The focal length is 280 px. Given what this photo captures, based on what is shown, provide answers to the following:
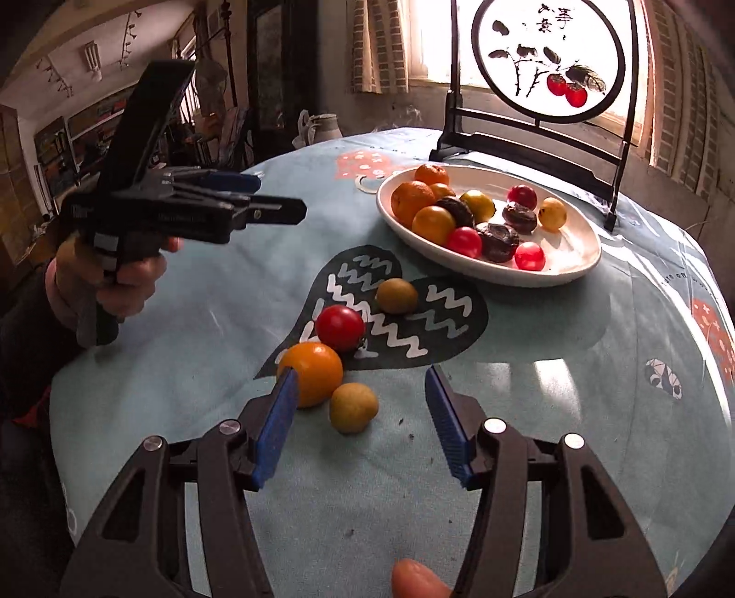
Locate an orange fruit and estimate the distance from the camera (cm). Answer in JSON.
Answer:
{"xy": [317, 368], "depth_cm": 14.6}

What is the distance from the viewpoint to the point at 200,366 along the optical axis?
0.176 meters

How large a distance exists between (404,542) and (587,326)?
0.205 m

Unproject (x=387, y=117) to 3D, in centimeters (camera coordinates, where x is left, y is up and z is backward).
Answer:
(-11.6, 90.0, -118.3)

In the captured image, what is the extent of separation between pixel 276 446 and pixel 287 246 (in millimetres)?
229

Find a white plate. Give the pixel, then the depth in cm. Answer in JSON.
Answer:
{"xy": [574, 244], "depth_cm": 25.1}

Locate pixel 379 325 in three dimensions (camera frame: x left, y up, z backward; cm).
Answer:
(-1.1, -1.8, -20.2)

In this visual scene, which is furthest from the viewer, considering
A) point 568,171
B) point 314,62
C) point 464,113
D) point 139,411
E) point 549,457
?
point 314,62

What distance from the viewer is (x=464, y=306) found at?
0.204 meters

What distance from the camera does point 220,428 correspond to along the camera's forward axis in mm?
72

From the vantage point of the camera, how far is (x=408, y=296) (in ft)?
0.648

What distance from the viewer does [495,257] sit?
0.747 ft

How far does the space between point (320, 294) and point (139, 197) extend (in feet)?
0.510

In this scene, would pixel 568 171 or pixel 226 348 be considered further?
pixel 568 171

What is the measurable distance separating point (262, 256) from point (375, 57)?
120.7 cm

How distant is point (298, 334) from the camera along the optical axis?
198mm

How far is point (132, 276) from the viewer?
0.476 feet

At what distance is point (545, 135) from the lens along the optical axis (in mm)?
357

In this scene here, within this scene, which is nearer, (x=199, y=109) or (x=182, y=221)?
(x=182, y=221)
